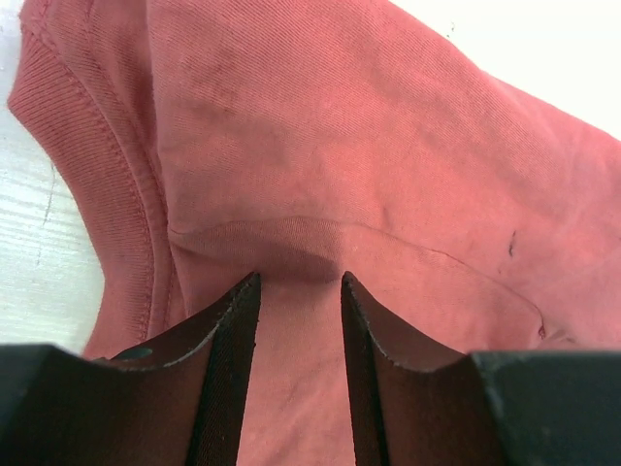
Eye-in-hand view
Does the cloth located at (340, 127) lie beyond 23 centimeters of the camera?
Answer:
No.
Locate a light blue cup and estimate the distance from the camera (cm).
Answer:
No light blue cup in view, so I can't say.
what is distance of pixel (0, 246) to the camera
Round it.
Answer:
12 centimeters.
